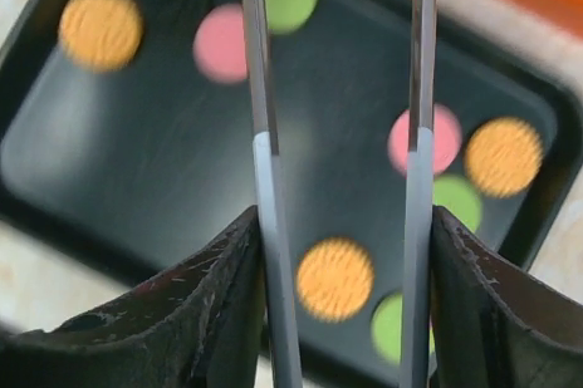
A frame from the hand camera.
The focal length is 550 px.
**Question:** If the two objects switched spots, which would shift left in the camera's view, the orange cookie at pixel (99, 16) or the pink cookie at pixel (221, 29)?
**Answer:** the pink cookie

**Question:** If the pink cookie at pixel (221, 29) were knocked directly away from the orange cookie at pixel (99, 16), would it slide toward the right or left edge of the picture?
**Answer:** right

